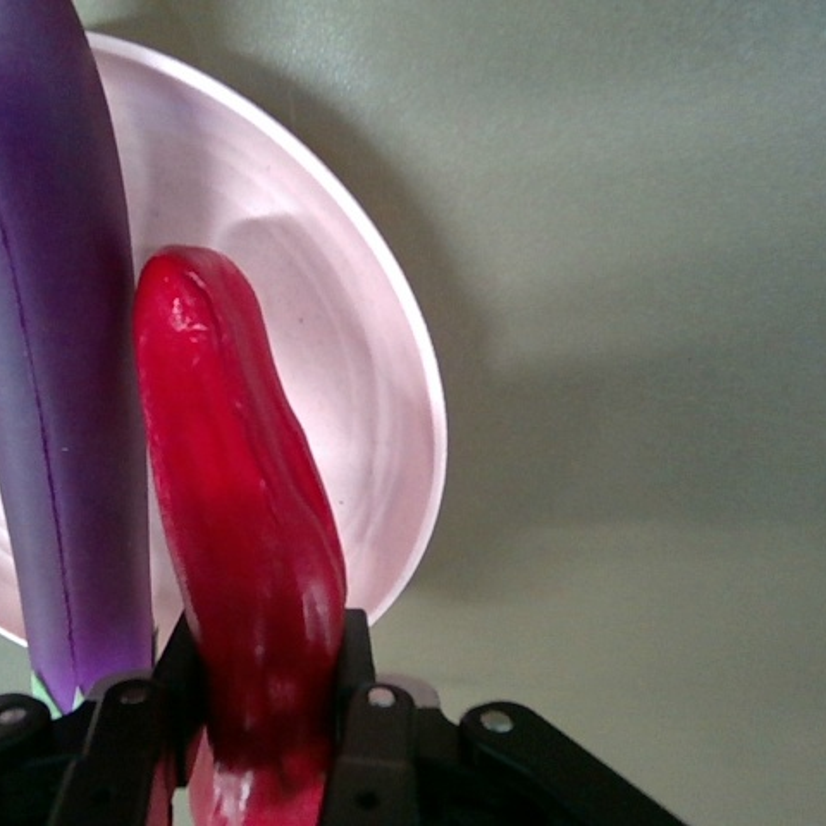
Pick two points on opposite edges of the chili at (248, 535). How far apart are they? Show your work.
True span ≈ 3.2 cm
Edge pixels: (167, 545), (335, 525)
Apparent span = sqrt((335 - 167)^2 + (545 - 525)^2) = 169 px
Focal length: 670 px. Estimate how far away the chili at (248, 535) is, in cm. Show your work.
Distance from the camera = focal length * true span / apparent span = 670 * 3.2 / 169 = 12.7 cm
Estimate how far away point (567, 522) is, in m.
0.189
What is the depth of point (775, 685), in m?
0.198
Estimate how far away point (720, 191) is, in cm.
14.5
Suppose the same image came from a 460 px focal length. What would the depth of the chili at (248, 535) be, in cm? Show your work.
Distance from the camera = focal length * true span / apparent span = 460 * 3.2 / 169 = 8.7 cm
